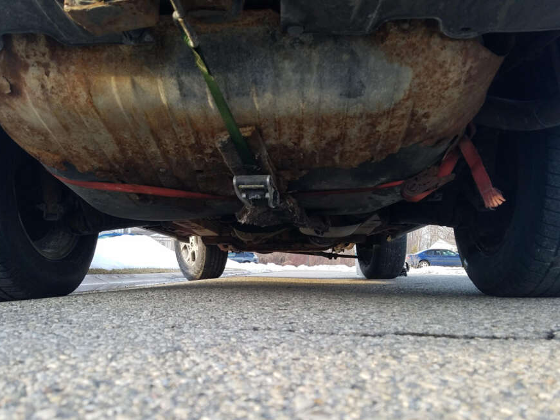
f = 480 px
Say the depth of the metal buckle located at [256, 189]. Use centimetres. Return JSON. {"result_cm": 94.2}
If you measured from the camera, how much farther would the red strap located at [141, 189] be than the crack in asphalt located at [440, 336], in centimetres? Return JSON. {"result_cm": 30.5}
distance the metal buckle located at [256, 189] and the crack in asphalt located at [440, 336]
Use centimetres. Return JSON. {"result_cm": 43.3}
